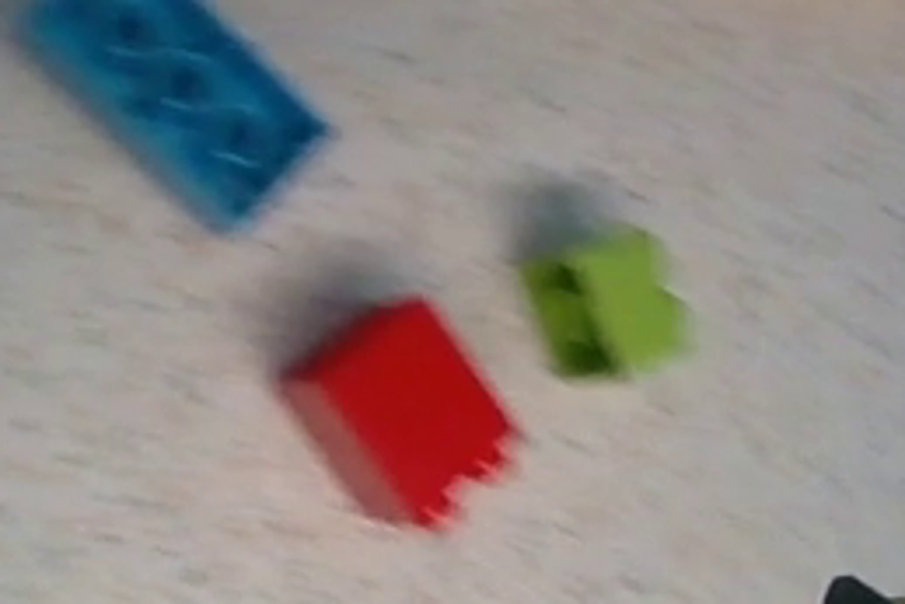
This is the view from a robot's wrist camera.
Width-wise, the red lego at [389, 396] comes in at 36 millimetres.
